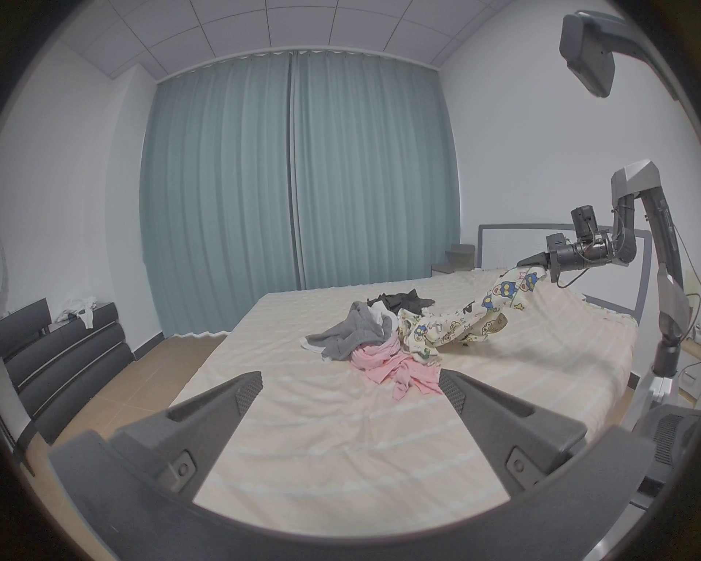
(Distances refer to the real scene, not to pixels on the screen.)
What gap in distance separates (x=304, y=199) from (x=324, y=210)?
19.5 cm

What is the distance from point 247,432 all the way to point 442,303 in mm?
1002

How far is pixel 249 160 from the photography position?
52.65 inches

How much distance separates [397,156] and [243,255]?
168.8 cm

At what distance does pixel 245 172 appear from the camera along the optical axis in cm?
135.5

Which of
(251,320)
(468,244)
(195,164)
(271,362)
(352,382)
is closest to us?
(352,382)

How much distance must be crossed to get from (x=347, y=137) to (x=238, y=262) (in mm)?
1478

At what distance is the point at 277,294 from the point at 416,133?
2.044 metres

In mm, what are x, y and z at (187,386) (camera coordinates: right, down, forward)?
(-478, 314, 403)

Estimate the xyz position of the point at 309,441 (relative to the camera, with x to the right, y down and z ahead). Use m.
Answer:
(-0.077, 0.313, 0.294)

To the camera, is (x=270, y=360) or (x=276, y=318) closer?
(x=270, y=360)

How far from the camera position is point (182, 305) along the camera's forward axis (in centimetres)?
146.6

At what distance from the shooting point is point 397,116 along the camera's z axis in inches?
59.17

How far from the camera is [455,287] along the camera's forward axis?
120.8 cm

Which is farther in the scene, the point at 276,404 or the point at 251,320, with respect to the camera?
the point at 251,320

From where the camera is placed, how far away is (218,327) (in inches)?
62.60

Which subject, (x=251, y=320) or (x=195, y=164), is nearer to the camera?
(x=251, y=320)

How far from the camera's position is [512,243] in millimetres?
1247

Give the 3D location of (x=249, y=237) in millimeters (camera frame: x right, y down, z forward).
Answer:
(-848, -361, 1479)

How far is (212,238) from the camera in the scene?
4.650 ft

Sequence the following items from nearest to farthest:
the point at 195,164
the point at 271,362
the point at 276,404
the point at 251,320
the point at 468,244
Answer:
the point at 276,404 < the point at 271,362 < the point at 251,320 < the point at 195,164 < the point at 468,244

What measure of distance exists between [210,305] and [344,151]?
6.139 ft

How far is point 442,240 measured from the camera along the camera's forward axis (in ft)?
6.366
